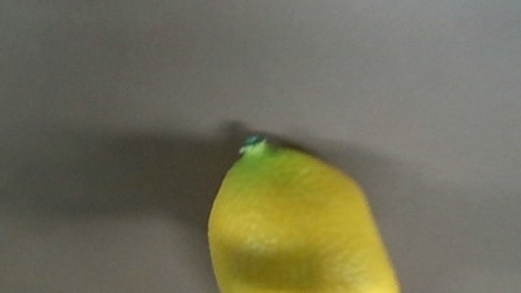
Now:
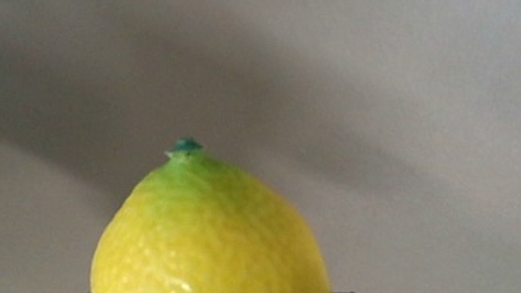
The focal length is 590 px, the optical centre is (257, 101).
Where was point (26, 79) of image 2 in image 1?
[63, 188]
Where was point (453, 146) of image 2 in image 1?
[455, 117]
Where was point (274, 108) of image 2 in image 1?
[287, 138]
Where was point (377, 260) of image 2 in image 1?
[429, 247]
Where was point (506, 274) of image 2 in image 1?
out of view
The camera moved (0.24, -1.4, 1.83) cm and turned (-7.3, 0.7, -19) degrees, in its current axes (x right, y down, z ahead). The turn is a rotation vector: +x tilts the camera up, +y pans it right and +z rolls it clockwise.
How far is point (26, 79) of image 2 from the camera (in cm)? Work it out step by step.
Match in image 1: (63, 188)
Lens distortion: small
Corrected for the turn = (63, 188) rotated by (7.3, -0.7, 19) degrees = (50, 45)
Shift in y = 45 − 79 = -34 px
Pixels from centre = 45 − 101 = -56 px
Depth = (focal length × move down − pixels from centre × move ahead) ÷ shift = (590 × (-1.4) − (-56) × 1.83) ÷ (-34) = (-826 − (-102.48)) ÷ (-34) = -723.52 ÷ (-34) = 21.3 cm
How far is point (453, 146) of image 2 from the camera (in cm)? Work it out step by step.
Match in image 1: (455, 117)
Lens distortion: small
Corrected for the turn = (455, 117) rotated by (7.3, -0.7, 19) degrees = (443, 105)
Shift in y = 105 − 146 = -41 px
Pixels from centre = 105 − 101 = 4 px
Depth = (focal length × move down − pixels from centre × move ahead) ÷ shift = (590 × (-1.4) − 4 × 1.83) ÷ (-41) = (-826 − 7.32) ÷ (-41) = -833.32 ÷ (-41) = 20.3 cm
